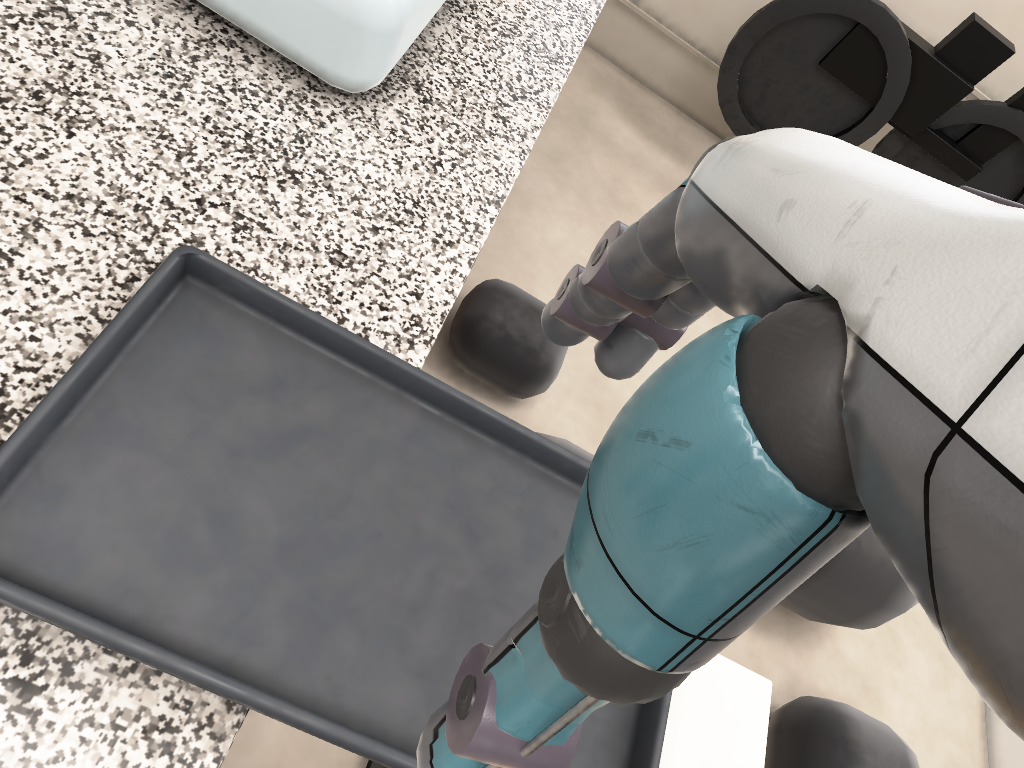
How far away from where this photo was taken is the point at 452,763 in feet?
0.526

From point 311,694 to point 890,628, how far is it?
2.068 meters

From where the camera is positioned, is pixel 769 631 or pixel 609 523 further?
pixel 769 631

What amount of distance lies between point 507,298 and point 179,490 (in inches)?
48.58

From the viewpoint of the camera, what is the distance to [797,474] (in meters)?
0.092

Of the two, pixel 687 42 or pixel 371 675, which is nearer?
pixel 371 675

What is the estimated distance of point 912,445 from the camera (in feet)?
0.244

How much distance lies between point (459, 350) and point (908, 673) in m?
1.605

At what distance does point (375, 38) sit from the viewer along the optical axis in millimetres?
723

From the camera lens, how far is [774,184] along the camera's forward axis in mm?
116

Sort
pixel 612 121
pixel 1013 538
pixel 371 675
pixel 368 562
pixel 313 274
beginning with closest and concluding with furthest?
pixel 1013 538 < pixel 371 675 < pixel 368 562 < pixel 313 274 < pixel 612 121

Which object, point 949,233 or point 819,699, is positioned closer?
point 949,233

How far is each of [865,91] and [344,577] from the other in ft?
7.215

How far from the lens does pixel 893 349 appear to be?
8.1 cm

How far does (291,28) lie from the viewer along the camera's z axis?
0.730 m

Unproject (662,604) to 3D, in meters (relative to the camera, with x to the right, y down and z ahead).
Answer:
(0.023, 0.034, 0.107)

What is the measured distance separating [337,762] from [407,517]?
95.2 centimetres

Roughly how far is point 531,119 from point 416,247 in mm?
299

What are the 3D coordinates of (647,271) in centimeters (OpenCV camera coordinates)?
(3.5, -2.9, 18.3)

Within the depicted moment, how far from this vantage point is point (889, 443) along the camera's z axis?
0.077 meters

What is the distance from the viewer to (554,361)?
1.723 m

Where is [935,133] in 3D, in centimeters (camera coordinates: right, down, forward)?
(129.9, -76.8, 216.0)

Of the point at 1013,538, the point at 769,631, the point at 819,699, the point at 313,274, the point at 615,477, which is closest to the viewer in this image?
the point at 1013,538
